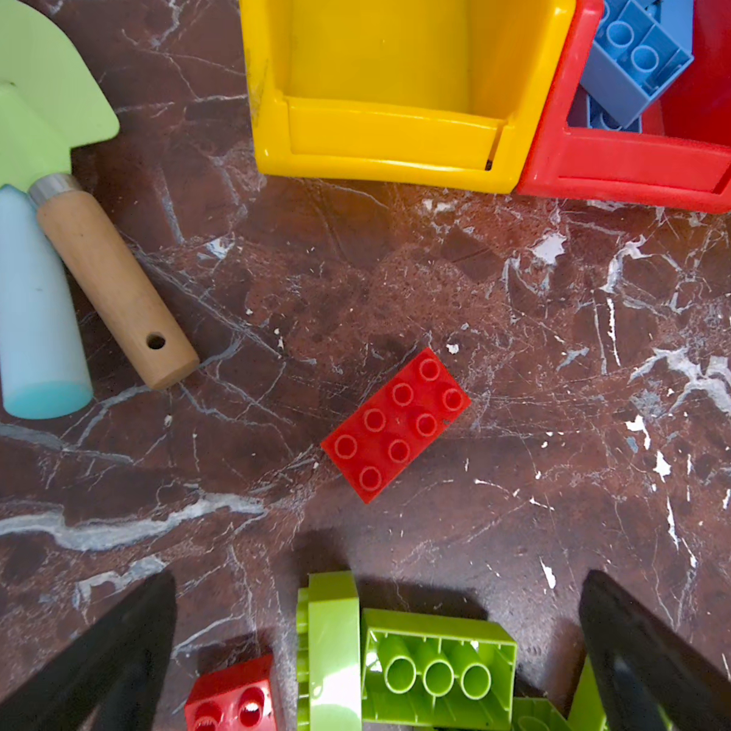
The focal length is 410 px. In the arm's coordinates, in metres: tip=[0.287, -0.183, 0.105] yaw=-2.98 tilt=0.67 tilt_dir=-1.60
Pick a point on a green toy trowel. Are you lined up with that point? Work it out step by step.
Green toy trowel: pixel (4, 109)
Where the gripper would land, going straight down: (340, 523)
Offset right in the picture ≈ -0.141 m
Offset up in the picture ≈ 0.158 m
Picture right, in the arm's axes = (cos(yaw), sin(yaw)) = (cos(-2.98), sin(-2.98)) = (-0.987, -0.161)
Picture up, in the arm's axes = (-sin(yaw), cos(yaw)) = (0.161, -0.987)
Move = offset right · picture right + offset up · picture up = -0.141 · (-0.987, -0.161) + 0.158 · (0.161, -0.987) = (0.165, -0.133) m
New position = tip + move = (0.287, -0.183) + (0.165, -0.133) = (0.452, -0.316) m
Length of the move = √(0.165² + (-0.133)²) = 0.212 m
Lined up (within 0.02 m)? 0.212 ≥ 0.02, so no
